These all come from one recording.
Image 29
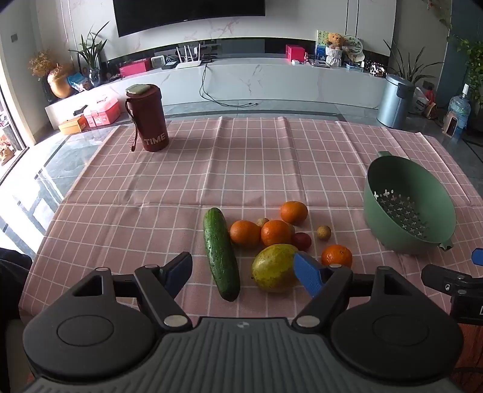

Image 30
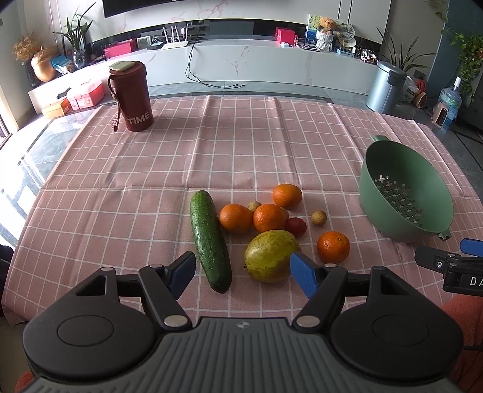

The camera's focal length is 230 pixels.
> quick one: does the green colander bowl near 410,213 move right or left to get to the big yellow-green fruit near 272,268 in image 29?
left
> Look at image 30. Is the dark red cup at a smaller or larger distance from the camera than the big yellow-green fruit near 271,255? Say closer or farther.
farther
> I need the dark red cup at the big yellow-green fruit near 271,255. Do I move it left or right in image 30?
right
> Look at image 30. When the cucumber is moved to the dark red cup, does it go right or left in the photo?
left
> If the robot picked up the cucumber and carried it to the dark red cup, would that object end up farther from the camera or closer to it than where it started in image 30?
farther
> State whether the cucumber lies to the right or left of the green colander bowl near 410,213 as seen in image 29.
left
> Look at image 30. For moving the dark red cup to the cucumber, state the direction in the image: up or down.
down
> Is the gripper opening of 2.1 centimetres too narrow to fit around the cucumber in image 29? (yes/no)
yes
